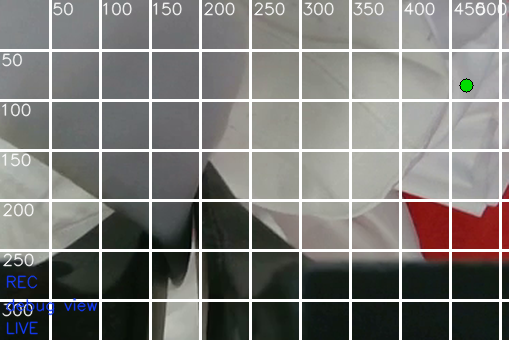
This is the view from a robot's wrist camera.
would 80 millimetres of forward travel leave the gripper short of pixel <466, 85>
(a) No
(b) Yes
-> a
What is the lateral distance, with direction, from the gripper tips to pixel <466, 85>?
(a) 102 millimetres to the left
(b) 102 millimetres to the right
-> b
